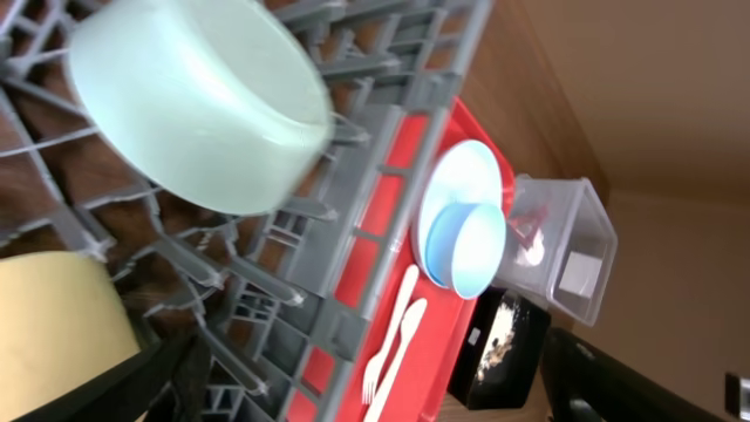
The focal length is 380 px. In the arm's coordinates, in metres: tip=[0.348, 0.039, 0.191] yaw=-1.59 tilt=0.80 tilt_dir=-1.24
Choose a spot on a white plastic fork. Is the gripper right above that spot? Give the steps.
White plastic fork: at (376, 362)
Going straight down, the gripper lands at: (157, 219)
Error right in the image ~ 0.203 m
Error up in the image ~ -0.196 m
Image right, in the arm's axes = (cos(yaw), sin(yaw)) = (cos(-1.59), sin(-1.59)) = (-0.019, -1.000)
Image up, in the arm's axes = (-sin(yaw), cos(yaw)) = (1.000, -0.019)
Move = error right * image right + error up * image up = 0.203 * (-0.019, -1.000) + (-0.196) * (1.000, -0.019) = (-0.200, -0.199) m
Goal = tip + move = (0.348, 0.039) + (-0.200, -0.199) = (0.148, -0.160) m
Distance to move = sqrt((-0.200)**2 + (-0.199)**2) = 0.282 m
Lined up (within 0.02 m)? 0.282 >= 0.02, so no
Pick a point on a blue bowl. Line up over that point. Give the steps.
Blue bowl: at (472, 252)
Going straight down, the gripper lands at: (157, 219)
Error right in the image ~ 0.359 m
Error up in the image ~ -0.099 m
Image right, in the arm's axes = (cos(yaw), sin(yaw)) = (cos(-1.59), sin(-1.59)) = (-0.019, -1.000)
Image up, in the arm's axes = (-sin(yaw), cos(yaw)) = (1.000, -0.019)
Move = error right * image right + error up * image up = 0.359 * (-0.019, -1.000) + (-0.099) * (1.000, -0.019) = (-0.106, -0.357) m
Goal = tip + move = (0.348, 0.039) + (-0.106, -0.357) = (0.242, -0.318) m
Distance to move = sqrt((-0.106)**2 + (-0.357)**2) = 0.372 m
Already lined up (within 0.02 m)? 0.372 >= 0.02, so no
